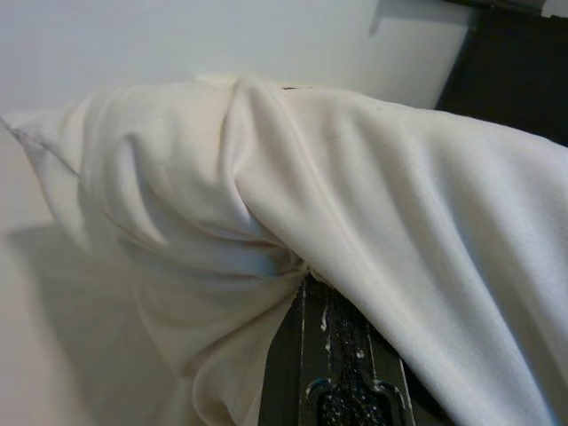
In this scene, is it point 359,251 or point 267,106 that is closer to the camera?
point 359,251

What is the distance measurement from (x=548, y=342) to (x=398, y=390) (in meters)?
0.031

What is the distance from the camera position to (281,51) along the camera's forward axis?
90.5cm

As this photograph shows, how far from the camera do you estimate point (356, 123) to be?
97mm

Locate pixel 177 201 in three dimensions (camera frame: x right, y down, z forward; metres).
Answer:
(-0.031, -0.003, 0.103)

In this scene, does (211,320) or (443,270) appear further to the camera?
(211,320)

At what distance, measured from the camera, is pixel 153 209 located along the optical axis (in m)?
0.113

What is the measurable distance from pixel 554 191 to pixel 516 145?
1.3 cm

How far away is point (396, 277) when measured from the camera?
7.4cm

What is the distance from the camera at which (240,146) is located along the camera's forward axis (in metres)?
0.103

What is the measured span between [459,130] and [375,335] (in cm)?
5.2

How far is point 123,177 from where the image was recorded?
11.6cm

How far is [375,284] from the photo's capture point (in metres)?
0.071

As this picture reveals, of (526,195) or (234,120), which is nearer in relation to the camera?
(526,195)

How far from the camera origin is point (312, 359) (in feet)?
0.217

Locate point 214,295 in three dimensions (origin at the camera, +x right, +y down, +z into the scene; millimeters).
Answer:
(-24, 27, 119)

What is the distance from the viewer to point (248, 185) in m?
0.093

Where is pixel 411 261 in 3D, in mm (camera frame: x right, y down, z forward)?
(26, 10, 75)

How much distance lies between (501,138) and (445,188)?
0.065ft

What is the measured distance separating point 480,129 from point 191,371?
0.126m
